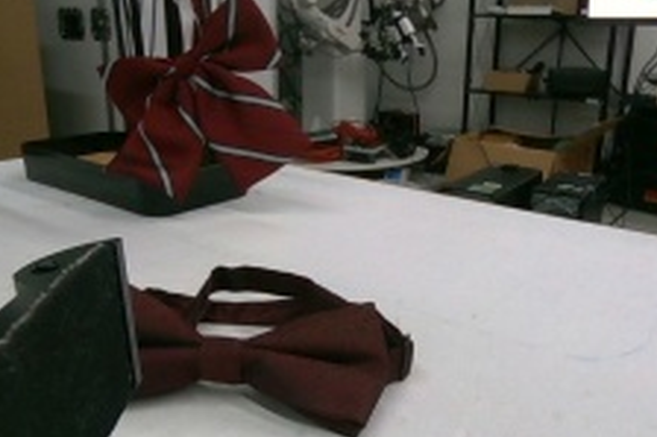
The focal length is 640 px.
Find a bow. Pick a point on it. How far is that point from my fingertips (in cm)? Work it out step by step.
Where the fingertips would meet: at (417, 273), depth ~ 11.2 cm
Bow: at (200, 112), depth ~ 44.7 cm
Forward = object depth - fingertip depth = 44.7 - 11.2 = 33.5 cm
Right of the fingertips ~ -12.5 cm
Down from the fingertips ~ -9.3 cm
Distance = sqrt(forward**2 + right**2 + down**2) = sqrt(33.5**2 + (-12.5)**2 + (-9.3)**2) = 36.9 cm
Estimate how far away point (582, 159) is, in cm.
277.1
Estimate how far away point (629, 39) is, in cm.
299.6
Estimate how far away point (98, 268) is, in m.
0.084
